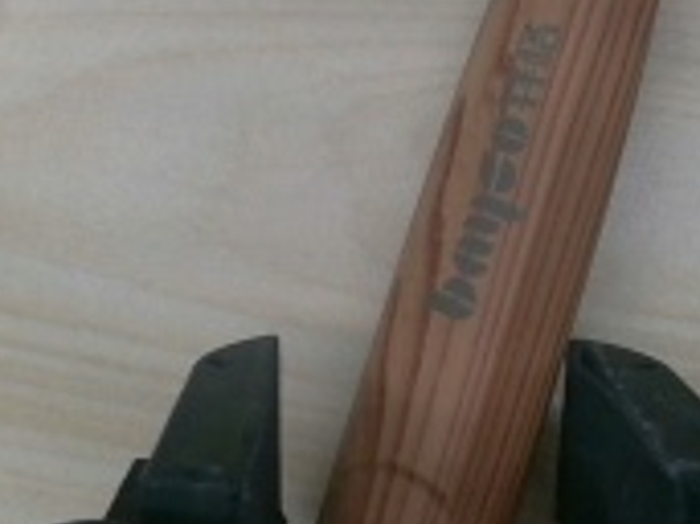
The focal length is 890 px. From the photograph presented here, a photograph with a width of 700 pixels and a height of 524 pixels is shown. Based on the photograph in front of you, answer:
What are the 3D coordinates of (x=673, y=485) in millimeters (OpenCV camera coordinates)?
(25, 17, 68)

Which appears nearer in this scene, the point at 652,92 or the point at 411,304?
the point at 411,304

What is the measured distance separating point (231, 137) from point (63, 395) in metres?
0.043

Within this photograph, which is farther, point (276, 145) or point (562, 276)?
point (276, 145)

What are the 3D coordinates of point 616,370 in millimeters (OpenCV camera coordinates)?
(26, 11, 87)

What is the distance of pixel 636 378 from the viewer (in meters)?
0.084

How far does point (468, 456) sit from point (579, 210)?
32 mm

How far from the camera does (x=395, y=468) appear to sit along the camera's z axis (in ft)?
0.307

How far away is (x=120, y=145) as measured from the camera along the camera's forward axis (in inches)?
5.16

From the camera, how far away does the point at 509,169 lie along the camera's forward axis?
10.4cm

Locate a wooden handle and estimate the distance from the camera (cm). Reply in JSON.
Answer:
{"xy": [526, 149], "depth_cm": 10.5}

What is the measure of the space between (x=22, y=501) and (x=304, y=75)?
7.2 centimetres

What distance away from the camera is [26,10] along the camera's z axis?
0.455ft

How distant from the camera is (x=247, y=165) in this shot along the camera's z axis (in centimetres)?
12.9

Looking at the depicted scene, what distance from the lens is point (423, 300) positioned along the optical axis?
10.0 centimetres

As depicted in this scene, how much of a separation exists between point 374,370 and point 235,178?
0.136 ft

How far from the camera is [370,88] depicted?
5.14 inches
